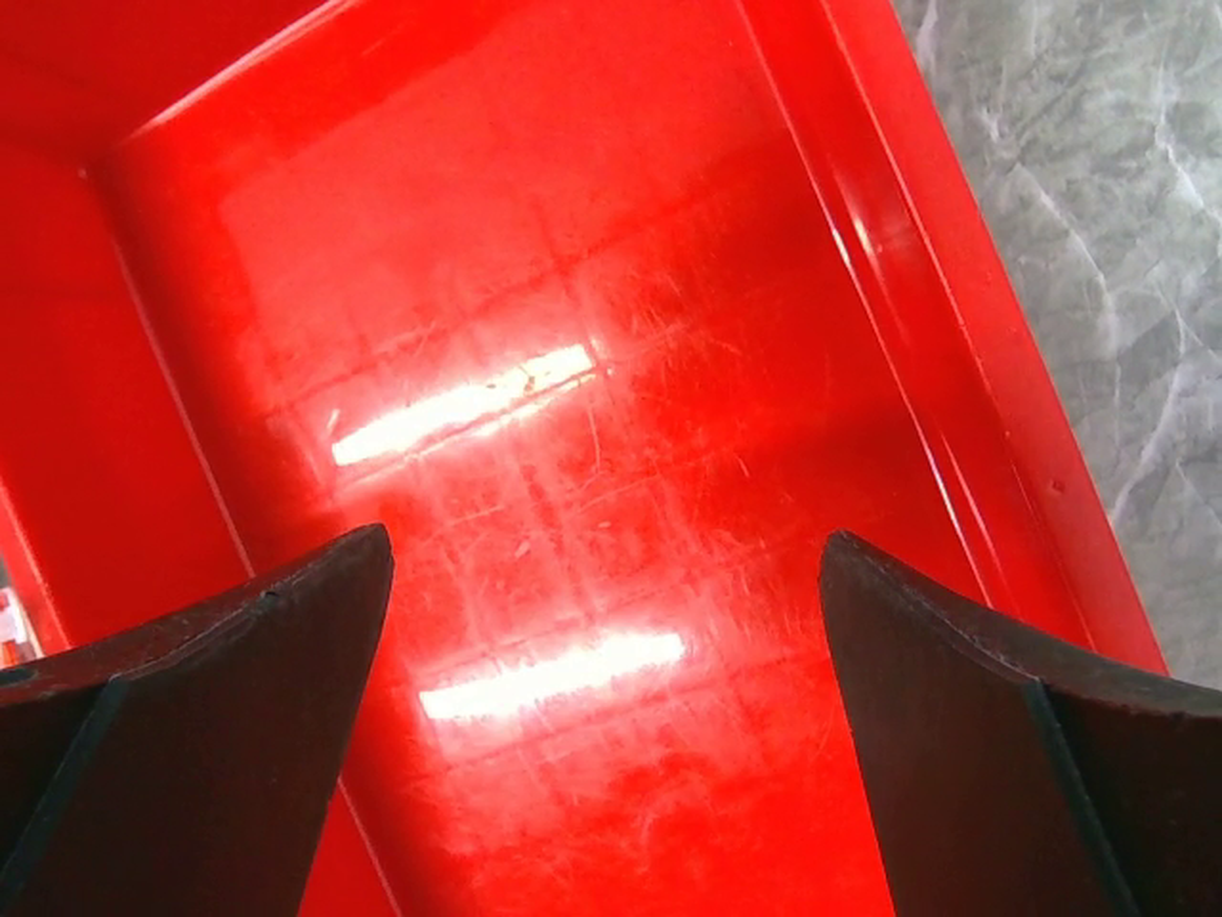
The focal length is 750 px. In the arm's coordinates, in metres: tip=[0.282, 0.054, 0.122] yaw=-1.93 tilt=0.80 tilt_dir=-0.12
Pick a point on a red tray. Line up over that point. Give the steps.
Red tray: at (608, 297)
Where the gripper would land: (693, 477)
Offset right in the picture ≈ -0.030 m
Offset up in the picture ≈ 0.062 m
Picture right, in the arm's axes = (cos(yaw), sin(yaw)) = (cos(-1.93), sin(-1.93)) = (-0.352, -0.936)
Picture up, in the arm's axes = (-sin(yaw), cos(yaw)) = (0.936, -0.352)
Move = offset right × picture right + offset up × picture up = -0.030 × (-0.352, -0.936) + 0.062 × (0.936, -0.352) = (0.069, 0.006) m
Target = tip + move = (0.282, 0.054) + (0.069, 0.006) = (0.351, 0.060) m
Distance to move = √(0.069² + 0.006²) = 0.069 m
Lined up to begin with (within 0.02 m)? 0.069 ≥ 0.02, so no
